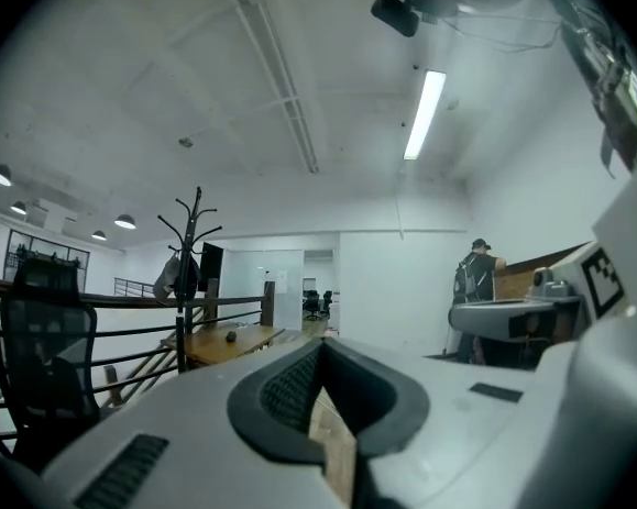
Input: Could you estimate how far the surface at (x=221, y=168) is from the camera? Answer in meters. A rough figure will do.
Output: 3.2 m
Input: Could you estimate how far the surface at (x=355, y=306) is from the camera? Answer in meters. A rough figure will do.
Output: 2.5 m
Input: Could you estimate how far the surface at (x=391, y=225) is from the camera? Answer in meters. A rough figure will do.
Output: 2.6 m
Input: Could you estimate how far the surface at (x=379, y=290) is from the camera? Answer in meters. A rough figure will do.
Output: 2.5 m
Input: Could you estimate how far the surface at (x=363, y=125) is from the camera? Answer in meters. A rough figure will do.
Output: 2.1 m
